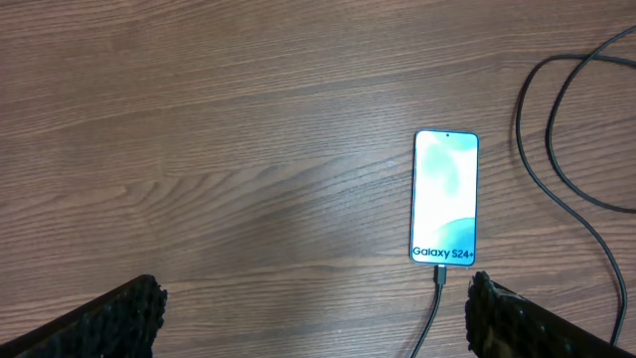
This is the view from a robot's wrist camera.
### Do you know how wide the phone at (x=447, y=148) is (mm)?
Around 75 mm across.

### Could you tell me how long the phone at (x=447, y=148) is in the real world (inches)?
It measures roughly 6.2 in.

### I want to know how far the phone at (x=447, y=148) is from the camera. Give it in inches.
I'd say 15.2 in.

